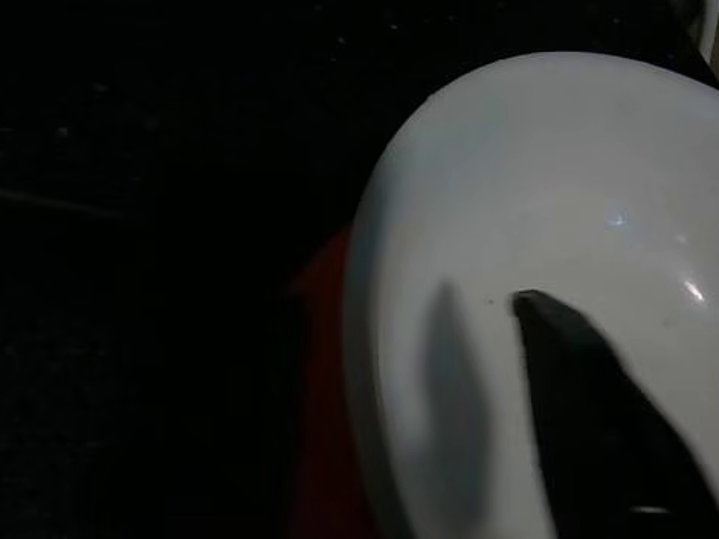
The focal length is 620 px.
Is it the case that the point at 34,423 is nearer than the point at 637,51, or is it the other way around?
the point at 34,423

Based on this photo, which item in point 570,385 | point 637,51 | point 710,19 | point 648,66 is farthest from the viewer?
point 710,19

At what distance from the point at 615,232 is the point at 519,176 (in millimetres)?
35

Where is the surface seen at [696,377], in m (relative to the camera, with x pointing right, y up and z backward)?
(0.088, -0.028, -0.162)

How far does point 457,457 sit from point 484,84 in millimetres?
79

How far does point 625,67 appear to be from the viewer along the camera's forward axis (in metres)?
0.155

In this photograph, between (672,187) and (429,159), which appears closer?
(429,159)

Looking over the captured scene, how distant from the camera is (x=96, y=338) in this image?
0.440 feet

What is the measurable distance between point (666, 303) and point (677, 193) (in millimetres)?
30

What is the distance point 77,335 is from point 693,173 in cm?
15.9

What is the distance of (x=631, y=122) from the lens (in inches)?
6.31

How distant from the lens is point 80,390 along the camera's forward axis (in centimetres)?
12.9

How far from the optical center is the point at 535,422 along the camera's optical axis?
96 millimetres

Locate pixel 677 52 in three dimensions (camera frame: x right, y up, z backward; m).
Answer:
(0.146, 0.099, -0.277)

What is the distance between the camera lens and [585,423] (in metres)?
0.080

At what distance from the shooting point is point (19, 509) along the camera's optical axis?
0.117 metres

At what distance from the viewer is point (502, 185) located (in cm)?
15.3
